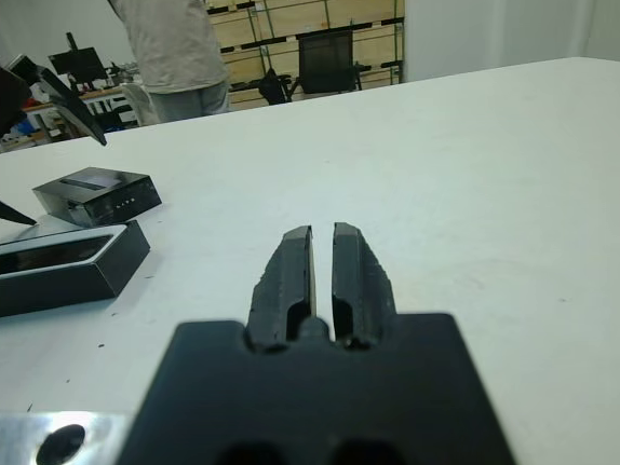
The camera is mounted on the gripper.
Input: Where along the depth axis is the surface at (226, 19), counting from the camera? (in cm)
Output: Approx. 256.1 cm.
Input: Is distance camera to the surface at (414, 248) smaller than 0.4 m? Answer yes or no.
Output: Yes.
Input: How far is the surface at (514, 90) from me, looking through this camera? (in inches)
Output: Approx. 18.6 in.
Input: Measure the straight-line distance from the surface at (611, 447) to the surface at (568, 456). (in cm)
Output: Approx. 1.2 cm.
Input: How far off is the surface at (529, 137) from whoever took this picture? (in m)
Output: Approx. 0.304 m.
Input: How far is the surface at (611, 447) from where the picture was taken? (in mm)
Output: Approx. 76 mm.
